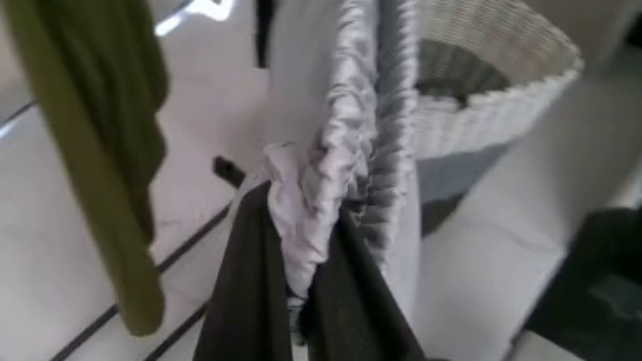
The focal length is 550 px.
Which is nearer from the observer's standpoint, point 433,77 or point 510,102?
point 510,102

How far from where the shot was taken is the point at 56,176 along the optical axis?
1.318 m

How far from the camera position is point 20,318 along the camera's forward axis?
1.087 metres

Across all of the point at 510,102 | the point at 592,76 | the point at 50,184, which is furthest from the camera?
the point at 592,76

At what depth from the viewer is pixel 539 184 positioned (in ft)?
4.593

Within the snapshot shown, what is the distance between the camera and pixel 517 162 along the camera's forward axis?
4.718 feet

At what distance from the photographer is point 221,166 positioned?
52.92 inches

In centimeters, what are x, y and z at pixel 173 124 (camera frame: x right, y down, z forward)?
(-39.9, -15.0, 143.5)

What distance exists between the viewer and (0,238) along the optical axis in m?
1.203

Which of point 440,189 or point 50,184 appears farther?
point 50,184

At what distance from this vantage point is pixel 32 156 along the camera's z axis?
53.54 inches

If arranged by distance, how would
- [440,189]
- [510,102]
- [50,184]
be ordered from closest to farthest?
[510,102] < [440,189] < [50,184]

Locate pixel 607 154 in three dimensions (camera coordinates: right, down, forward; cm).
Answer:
(70.0, -6.0, 146.6)

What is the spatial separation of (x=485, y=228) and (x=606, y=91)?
23.28 inches

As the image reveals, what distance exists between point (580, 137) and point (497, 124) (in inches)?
24.19

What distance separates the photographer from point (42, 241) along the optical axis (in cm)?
120.6

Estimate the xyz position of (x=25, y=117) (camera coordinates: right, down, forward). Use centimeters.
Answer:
(-82.4, -17.8, 142.9)

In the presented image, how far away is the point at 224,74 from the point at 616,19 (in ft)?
3.373

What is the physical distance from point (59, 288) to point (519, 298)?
100.1cm

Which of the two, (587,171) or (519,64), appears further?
(587,171)

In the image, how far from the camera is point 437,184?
3.579ft

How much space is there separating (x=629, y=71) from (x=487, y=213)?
66.6cm

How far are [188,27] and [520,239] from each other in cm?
113.4
